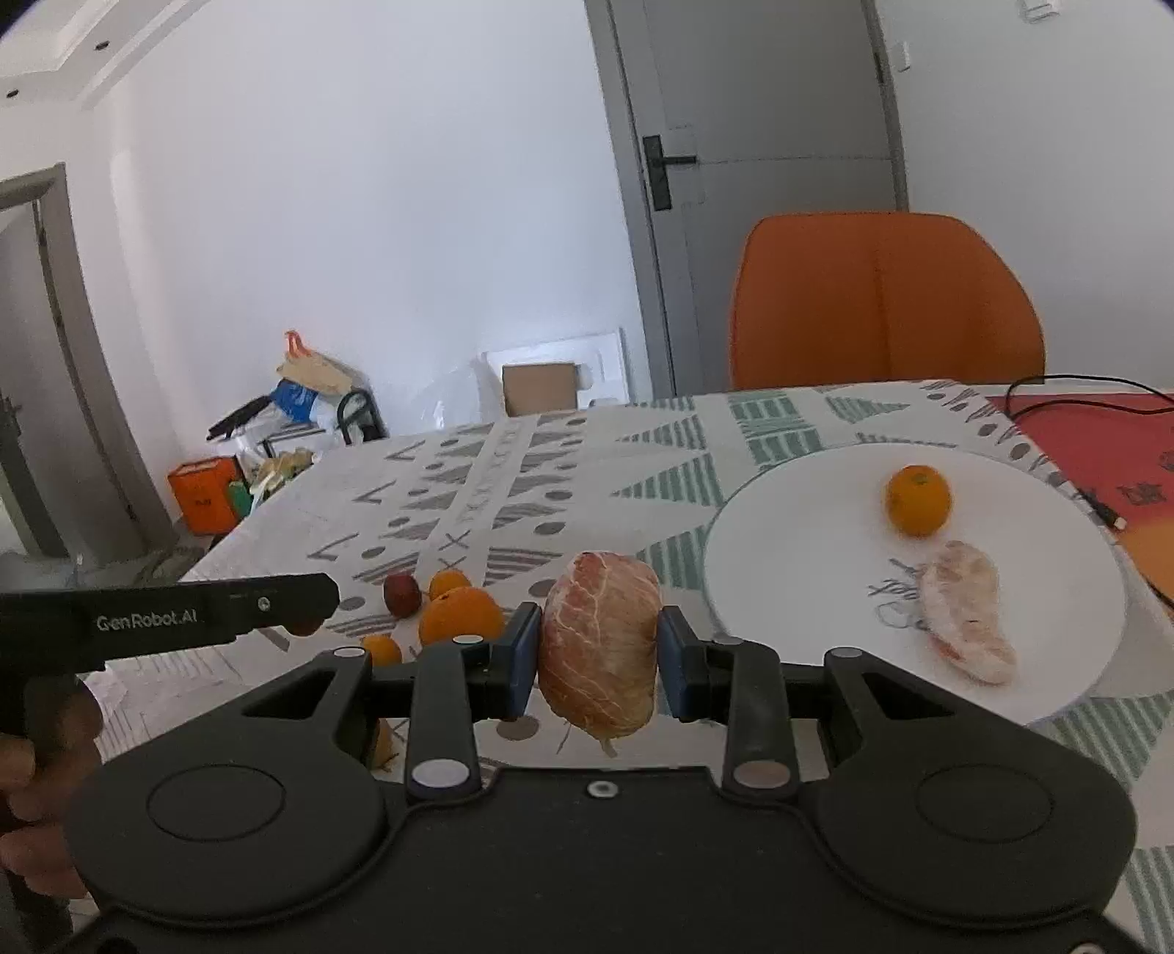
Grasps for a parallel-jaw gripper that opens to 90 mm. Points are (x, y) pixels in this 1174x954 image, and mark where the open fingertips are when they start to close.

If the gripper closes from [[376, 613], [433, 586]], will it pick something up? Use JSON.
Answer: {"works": true}

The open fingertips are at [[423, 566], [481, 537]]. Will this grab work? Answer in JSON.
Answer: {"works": false, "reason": "misses"}

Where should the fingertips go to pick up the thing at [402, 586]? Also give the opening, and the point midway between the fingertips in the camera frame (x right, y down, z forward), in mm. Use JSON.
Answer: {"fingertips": [[373, 614], [437, 584]], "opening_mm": 42, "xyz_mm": [-114, 65, 296]}

